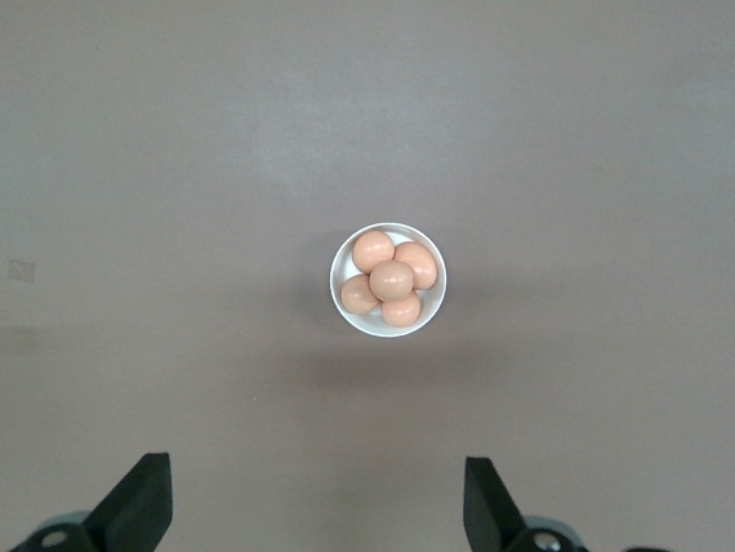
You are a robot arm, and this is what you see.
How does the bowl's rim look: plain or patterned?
Plain, with no visible pattern.
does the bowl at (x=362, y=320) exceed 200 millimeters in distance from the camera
Yes
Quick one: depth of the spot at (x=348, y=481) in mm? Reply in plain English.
It's roughly 610 millimeters from the lens.
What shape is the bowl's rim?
The bowl's rim is round.
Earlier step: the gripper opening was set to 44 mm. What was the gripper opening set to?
The gripper opening was set to 44 mm.
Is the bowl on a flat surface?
Yes, it is.
